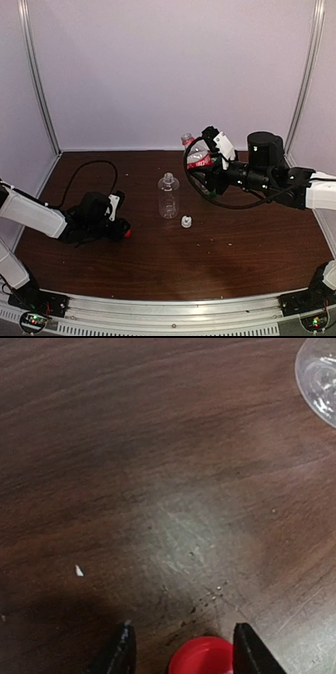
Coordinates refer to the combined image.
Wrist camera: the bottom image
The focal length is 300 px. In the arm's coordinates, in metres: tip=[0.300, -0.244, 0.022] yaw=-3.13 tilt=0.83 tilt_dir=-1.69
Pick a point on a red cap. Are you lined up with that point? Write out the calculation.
Red cap: pixel (200, 667)
Going straight down, the gripper lands at: (179, 632)
Gap right in the picture ≈ 0.006 m
Gap up in the picture ≈ -0.012 m
Picture right, in the arm's axes = (cos(yaw), sin(yaw)) = (cos(-3.13), sin(-3.13)) = (-1.000, -0.012)
Picture up, in the arm's axes = (-sin(yaw), cos(yaw)) = (0.012, -1.000)
Move = gap right * picture right + gap up * picture up = 0.006 * (-1.000, -0.012) + (-0.012) * (0.012, -1.000) = (-0.006, 0.012) m
Target = tip + move = (0.300, -0.244) + (-0.006, 0.012) = (0.294, -0.232) m
Distance to move = sqrt((-0.006)^2 + 0.012^2) = 0.013 m
Lined up (within 0.02 m)? 0.013 < 0.02, so yes
